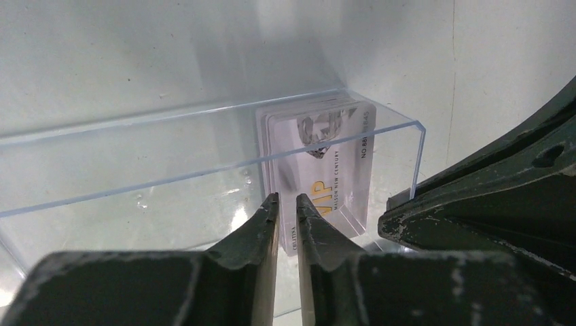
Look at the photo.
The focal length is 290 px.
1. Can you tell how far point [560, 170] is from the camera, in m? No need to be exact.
Around 0.08 m
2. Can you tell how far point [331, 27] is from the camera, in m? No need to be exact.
Around 0.15 m
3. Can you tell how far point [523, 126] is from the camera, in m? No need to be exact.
Around 0.11 m
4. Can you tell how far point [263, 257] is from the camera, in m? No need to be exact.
Around 0.07 m
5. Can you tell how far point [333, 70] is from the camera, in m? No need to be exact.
Around 0.16 m
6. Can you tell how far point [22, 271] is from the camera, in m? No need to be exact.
Around 0.16 m
